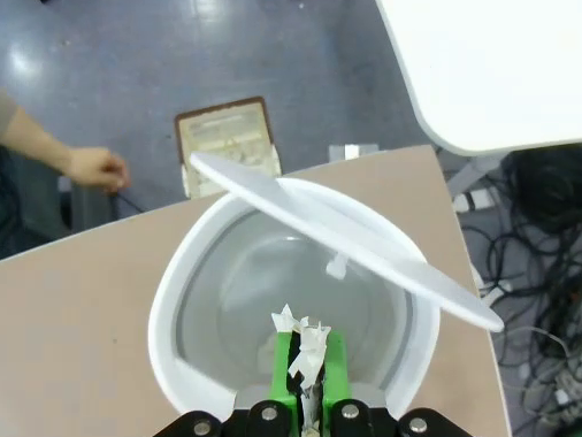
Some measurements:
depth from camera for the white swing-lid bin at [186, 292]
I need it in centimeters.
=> 20.8 centimeters
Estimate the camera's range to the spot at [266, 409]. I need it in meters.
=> 0.097 meters
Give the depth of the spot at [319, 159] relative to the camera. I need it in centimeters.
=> 126.3 centimeters
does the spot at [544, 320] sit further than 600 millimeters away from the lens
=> yep
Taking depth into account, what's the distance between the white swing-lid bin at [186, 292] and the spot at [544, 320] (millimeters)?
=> 1271 millimeters
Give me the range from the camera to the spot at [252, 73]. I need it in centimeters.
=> 133.1 centimeters
